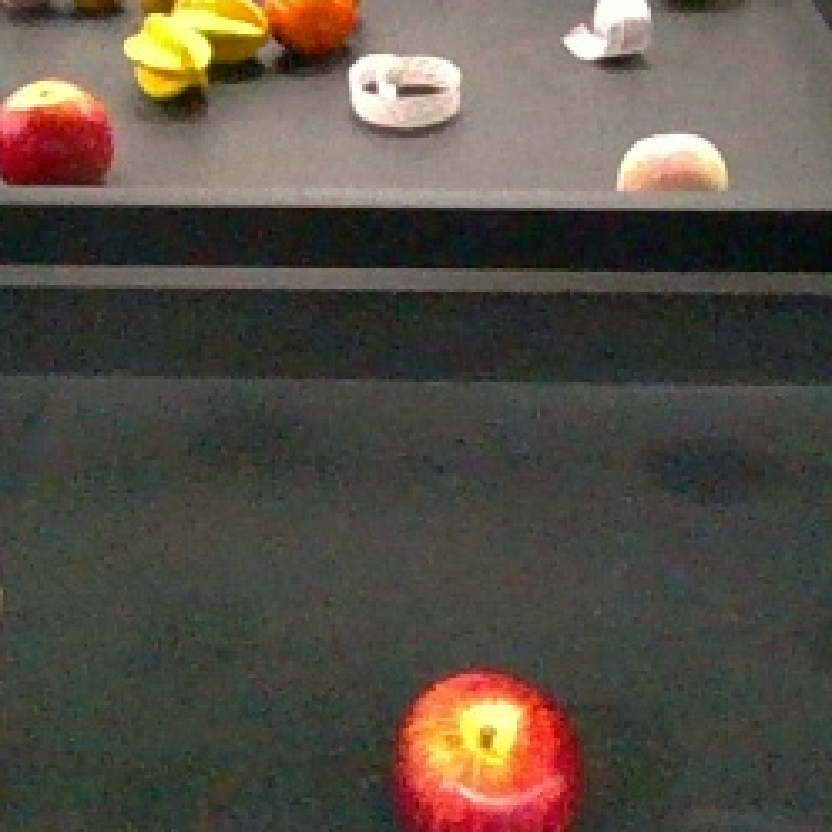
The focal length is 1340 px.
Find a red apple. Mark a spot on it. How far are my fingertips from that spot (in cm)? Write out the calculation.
Where the fingertips would meet: at (502, 531), depth ≈ 10.0 cm
Red apple: at (488, 753), depth ≈ 52.3 cm
Forward = object depth - fingertip depth = 52.3 - 10.0 = 42.3 cm
Right of the fingertips ≈ 2.8 cm
Down from the fingertips ≈ 18.2 cm
Straight-line distance = √(forward² + right² + down²) = √(42.3² + 2.8² + 18.2²) = 46.1 cm
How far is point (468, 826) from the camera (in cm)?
51.2
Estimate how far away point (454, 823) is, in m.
0.514
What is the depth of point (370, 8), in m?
1.363
